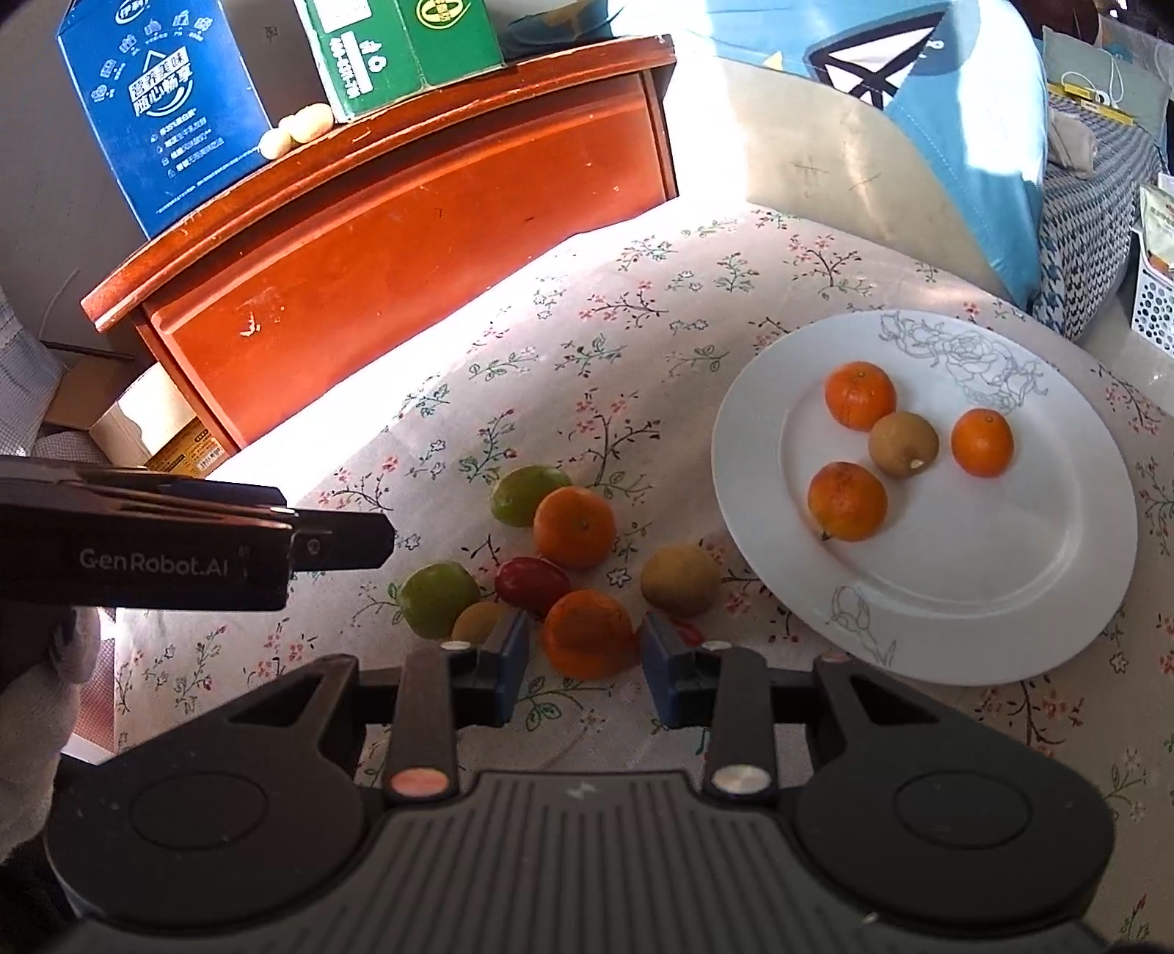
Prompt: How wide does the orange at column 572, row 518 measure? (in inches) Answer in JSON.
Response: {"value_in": 1.3}

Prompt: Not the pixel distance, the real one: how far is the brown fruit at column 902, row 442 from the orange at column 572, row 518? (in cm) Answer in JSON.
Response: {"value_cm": 13.4}

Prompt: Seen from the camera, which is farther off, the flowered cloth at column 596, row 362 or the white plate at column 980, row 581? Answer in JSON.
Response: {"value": "flowered cloth"}

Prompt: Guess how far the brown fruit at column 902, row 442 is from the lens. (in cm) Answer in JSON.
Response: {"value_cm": 18.6}

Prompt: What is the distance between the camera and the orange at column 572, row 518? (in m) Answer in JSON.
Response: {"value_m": 0.207}

